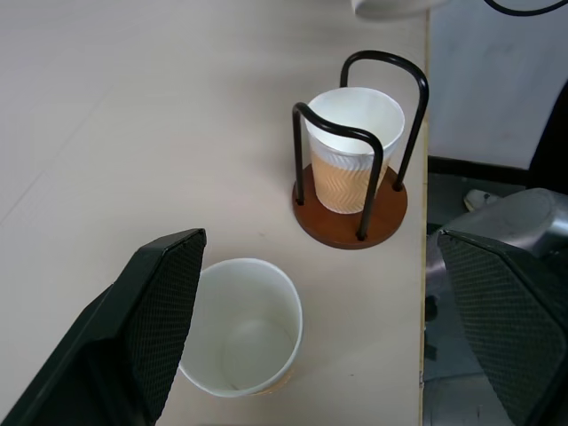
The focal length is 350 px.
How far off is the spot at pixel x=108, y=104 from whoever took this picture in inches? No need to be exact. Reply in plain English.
The picture puts the spot at pixel x=108, y=104 at a depth of 18 in.
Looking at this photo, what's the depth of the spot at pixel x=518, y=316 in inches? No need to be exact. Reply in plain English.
Relative to the camera, the spot at pixel x=518, y=316 sits at a depth of 3 in.
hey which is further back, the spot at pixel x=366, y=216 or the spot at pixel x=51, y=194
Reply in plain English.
Of the two, the spot at pixel x=366, y=216 and the spot at pixel x=51, y=194, the farther is the spot at pixel x=51, y=194.
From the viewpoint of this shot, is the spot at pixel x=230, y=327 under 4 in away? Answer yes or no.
no
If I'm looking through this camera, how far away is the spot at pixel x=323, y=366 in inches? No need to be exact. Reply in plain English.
The spot at pixel x=323, y=366 lies at roughly 10 in from the camera.
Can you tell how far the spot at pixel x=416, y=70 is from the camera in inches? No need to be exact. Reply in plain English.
In camera coordinates, the spot at pixel x=416, y=70 has a depth of 10 in.
